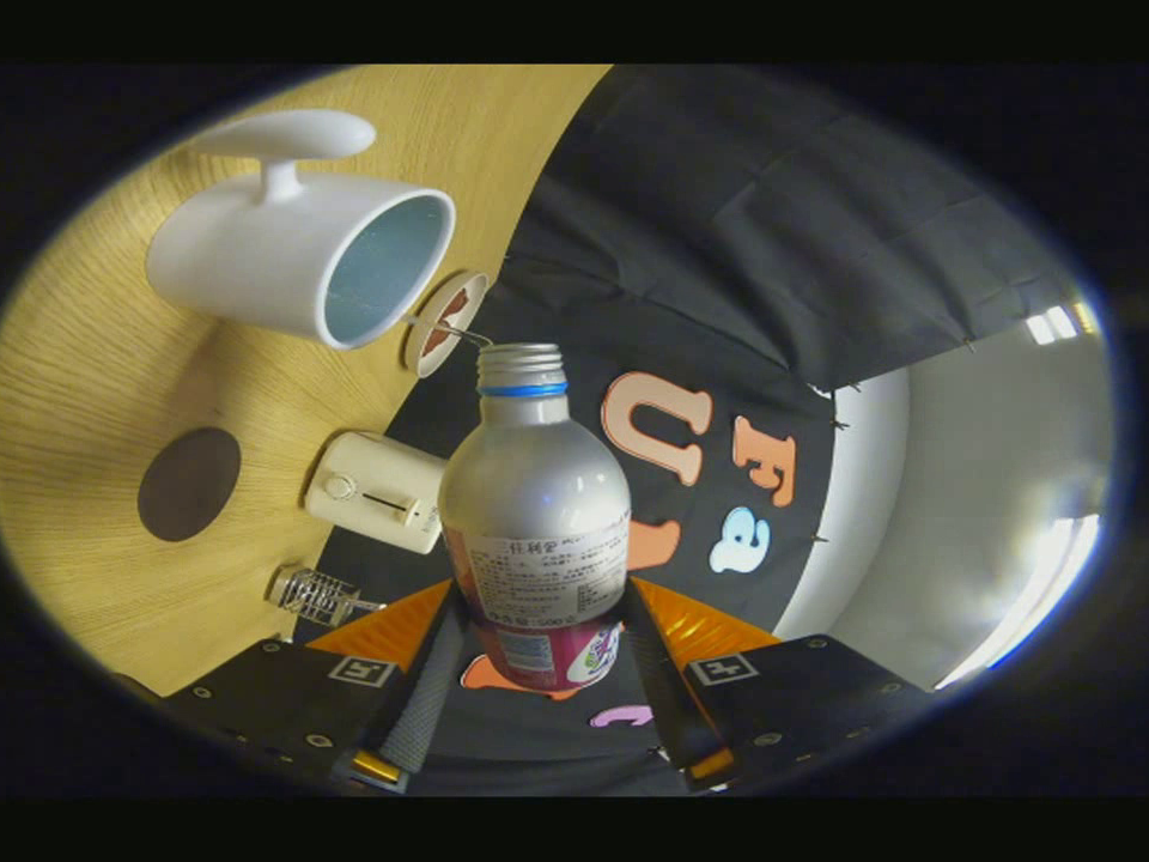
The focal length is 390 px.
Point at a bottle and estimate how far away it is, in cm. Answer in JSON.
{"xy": [536, 489], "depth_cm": 10.4}
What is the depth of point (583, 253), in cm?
76.4
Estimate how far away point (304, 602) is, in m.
0.458
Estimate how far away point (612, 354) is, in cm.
96.7
